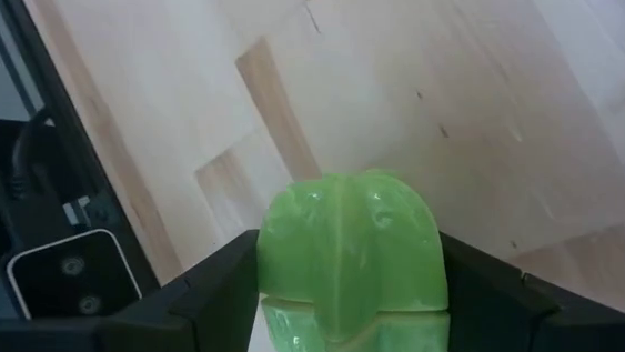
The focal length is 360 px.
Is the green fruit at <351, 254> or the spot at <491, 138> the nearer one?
the green fruit at <351, 254>
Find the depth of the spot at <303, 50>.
about 122 millimeters
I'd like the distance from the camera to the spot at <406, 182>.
about 115 millimeters
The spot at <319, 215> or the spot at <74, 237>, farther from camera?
the spot at <74, 237>
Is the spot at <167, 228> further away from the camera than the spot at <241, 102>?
yes
